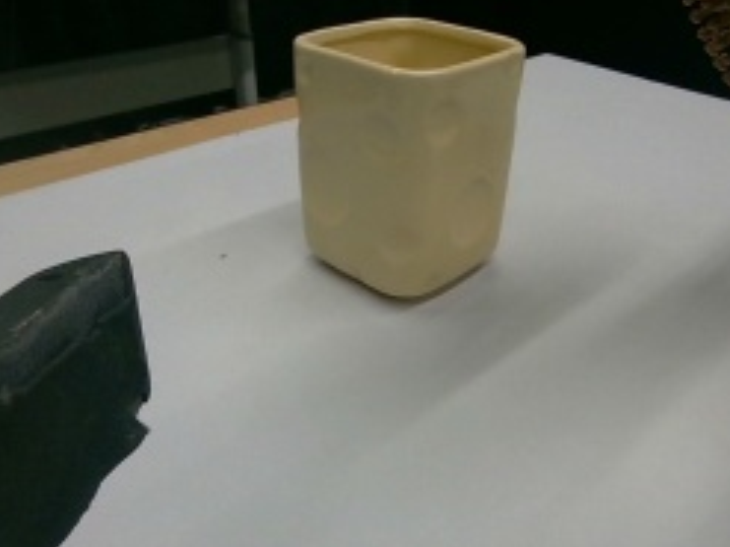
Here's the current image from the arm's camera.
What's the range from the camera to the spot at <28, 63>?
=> approx. 181.9 cm
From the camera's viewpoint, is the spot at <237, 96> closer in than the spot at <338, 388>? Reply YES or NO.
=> NO
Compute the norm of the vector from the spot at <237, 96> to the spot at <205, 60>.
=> approx. 13.9 cm
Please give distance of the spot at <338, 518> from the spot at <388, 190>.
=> approx. 13.3 cm
